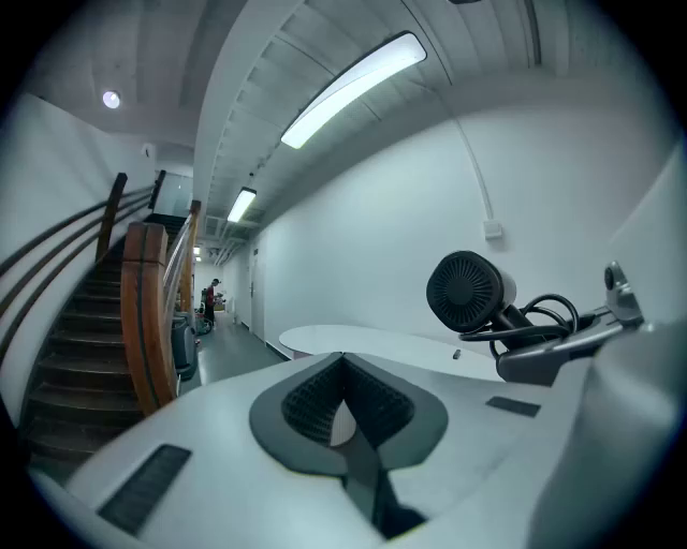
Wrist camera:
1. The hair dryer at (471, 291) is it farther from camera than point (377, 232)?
No.
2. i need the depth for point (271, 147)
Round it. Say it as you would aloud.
One hundred fifty-five centimetres.
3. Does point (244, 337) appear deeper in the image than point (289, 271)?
Yes.
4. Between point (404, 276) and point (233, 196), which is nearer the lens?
Point (404, 276).
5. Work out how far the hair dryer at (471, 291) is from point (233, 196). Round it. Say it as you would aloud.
Three hundred forty-eight centimetres.
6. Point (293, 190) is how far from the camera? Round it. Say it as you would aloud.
Two hundred thirty-three centimetres.
